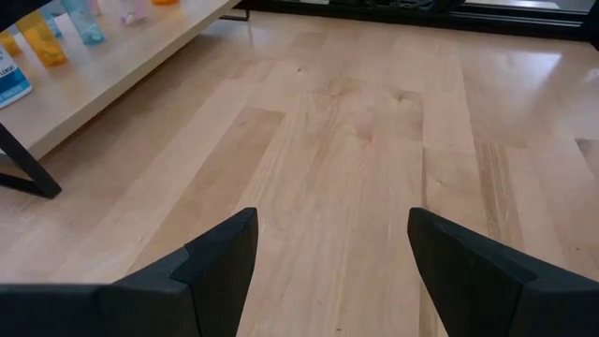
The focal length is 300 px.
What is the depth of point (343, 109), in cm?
32.6
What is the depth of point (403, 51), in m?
0.422
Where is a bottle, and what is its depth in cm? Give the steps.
Location: (32, 24)
Opposite edges: (31, 47), (52, 35)
Apparent size = sqrt((52 - 31)**2 + (47 - 35)**2) = 24 px
Actual size ~ 2.3 cm
Distance = focal length * actual size / apparent size = 300 * 2.3 / 24 = 28.8 cm
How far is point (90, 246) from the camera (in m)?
0.212
